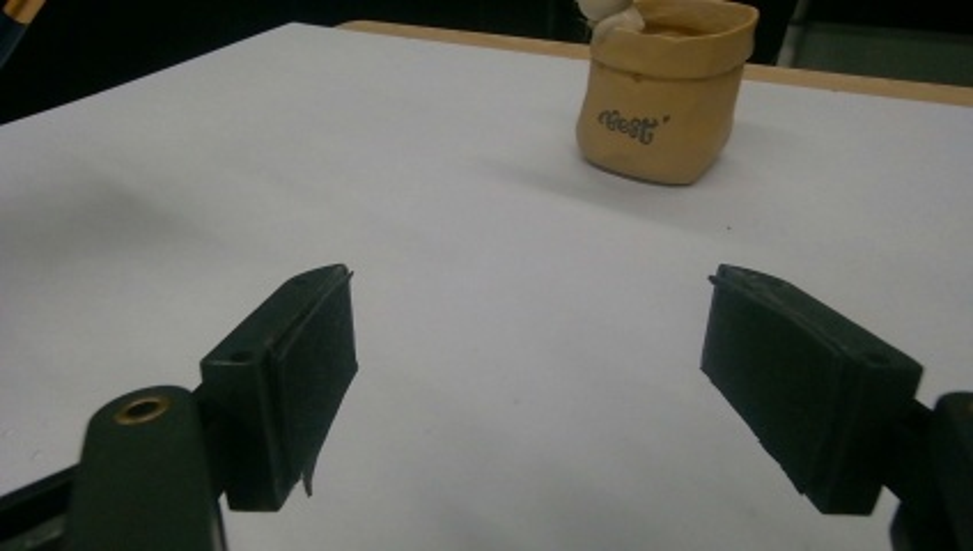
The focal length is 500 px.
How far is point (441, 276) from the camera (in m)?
0.234
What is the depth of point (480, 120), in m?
0.360
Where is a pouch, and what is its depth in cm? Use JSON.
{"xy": [666, 97], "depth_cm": 23.8}
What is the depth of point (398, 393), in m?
0.186
